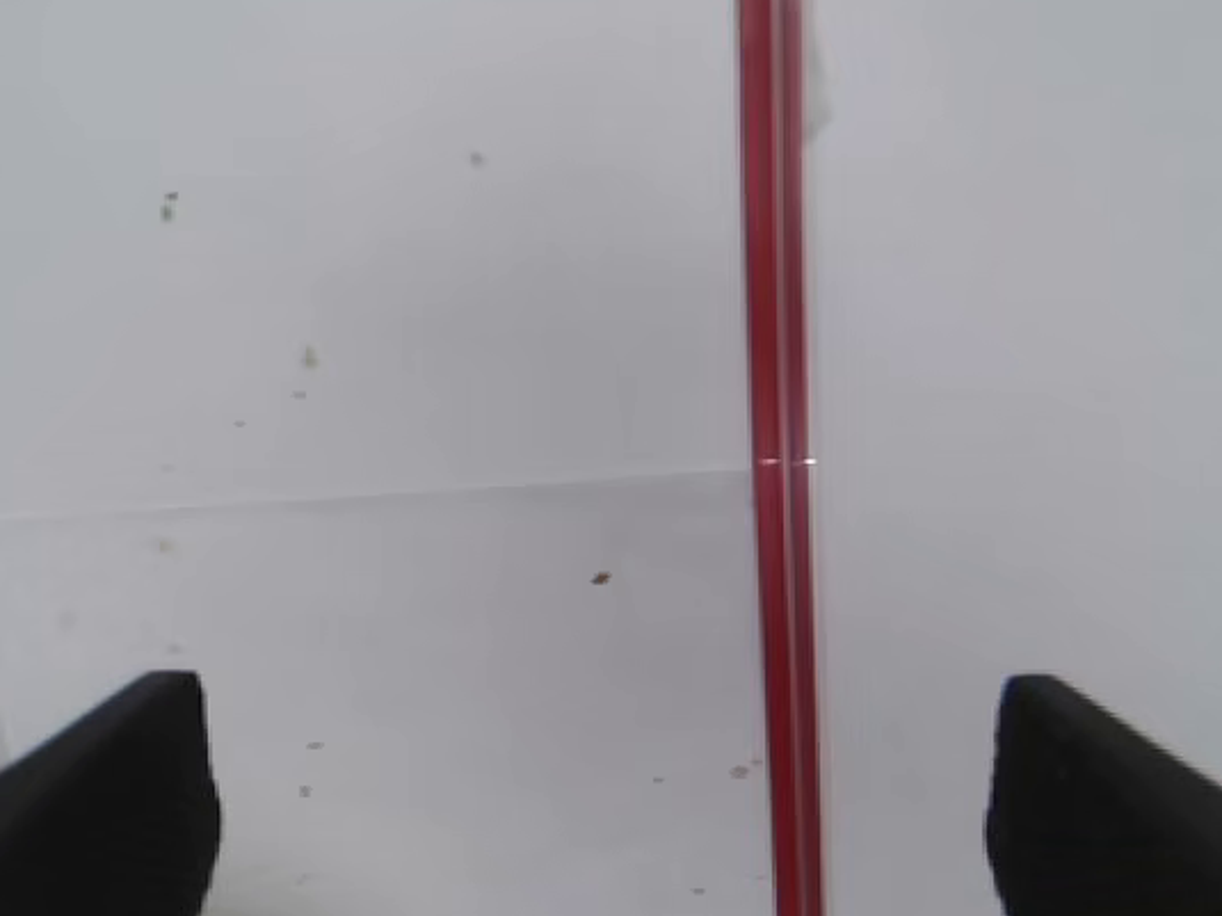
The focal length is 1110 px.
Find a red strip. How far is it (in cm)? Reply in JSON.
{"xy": [798, 823], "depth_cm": 23.5}
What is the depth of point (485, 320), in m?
0.200
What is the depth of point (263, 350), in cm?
20.1
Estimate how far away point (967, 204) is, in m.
0.196
